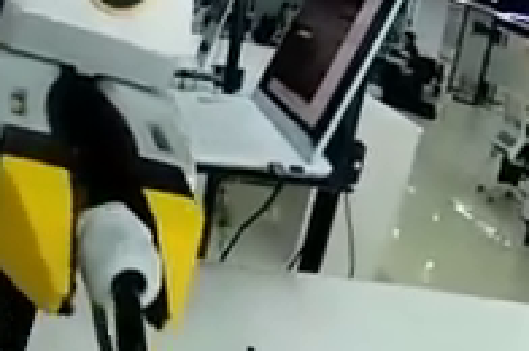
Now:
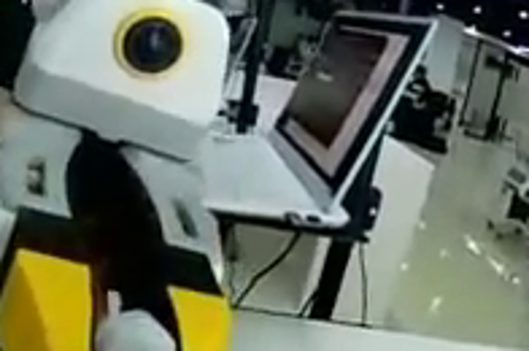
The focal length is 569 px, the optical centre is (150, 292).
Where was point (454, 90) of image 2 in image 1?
[442, 56]
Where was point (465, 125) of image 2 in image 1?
[454, 91]
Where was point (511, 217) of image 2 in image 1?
[501, 181]
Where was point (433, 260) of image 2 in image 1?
[424, 225]
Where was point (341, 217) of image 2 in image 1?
[324, 167]
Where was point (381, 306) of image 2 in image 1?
[372, 266]
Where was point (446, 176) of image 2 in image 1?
[435, 141]
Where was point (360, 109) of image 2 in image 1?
[340, 61]
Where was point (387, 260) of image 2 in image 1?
[378, 225]
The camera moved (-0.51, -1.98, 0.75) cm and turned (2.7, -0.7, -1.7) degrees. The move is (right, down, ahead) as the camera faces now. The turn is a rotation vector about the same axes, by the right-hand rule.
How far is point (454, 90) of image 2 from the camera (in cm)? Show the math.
In image 1: (442, 56)
Lens distortion: too large to triangulate
Estimated depth ~ 469.4 cm
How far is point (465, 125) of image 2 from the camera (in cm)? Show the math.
In image 1: (454, 91)
Lens distortion: too large to triangulate
Estimated depth ~ 480.1 cm
